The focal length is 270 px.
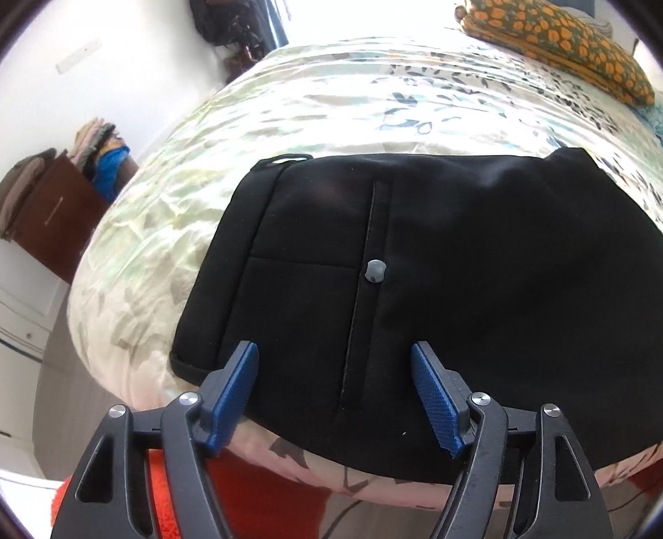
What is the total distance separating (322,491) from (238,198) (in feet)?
0.661

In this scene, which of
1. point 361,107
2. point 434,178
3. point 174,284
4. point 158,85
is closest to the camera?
point 434,178

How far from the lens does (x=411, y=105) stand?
30.1cm

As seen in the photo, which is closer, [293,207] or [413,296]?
[413,296]

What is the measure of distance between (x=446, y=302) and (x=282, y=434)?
10.9 centimetres

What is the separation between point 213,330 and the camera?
0.466 ft

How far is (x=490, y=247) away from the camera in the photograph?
0.127 metres

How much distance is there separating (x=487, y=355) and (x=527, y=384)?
0.096 ft

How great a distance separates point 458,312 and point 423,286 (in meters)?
0.023

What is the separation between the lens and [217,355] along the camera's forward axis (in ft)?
0.447

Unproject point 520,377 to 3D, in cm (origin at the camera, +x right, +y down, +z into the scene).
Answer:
(9.5, 5.4, 10.1)

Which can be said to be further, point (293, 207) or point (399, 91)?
point (399, 91)

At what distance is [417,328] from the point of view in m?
0.121

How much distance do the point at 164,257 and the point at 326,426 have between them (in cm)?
21.9

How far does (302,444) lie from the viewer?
11.5cm

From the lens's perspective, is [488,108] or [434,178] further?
[488,108]

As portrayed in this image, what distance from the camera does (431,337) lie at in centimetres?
11.9

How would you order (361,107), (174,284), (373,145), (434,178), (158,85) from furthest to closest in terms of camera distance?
(158,85) > (361,107) > (373,145) > (174,284) > (434,178)

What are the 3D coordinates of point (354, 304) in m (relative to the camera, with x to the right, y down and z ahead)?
(0.011, 0.017, 0.131)

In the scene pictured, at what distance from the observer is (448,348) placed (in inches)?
4.62

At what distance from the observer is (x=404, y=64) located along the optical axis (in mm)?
399

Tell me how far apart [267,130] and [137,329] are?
28.8cm

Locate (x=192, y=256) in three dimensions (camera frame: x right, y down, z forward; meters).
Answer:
(-0.126, -0.013, 0.217)
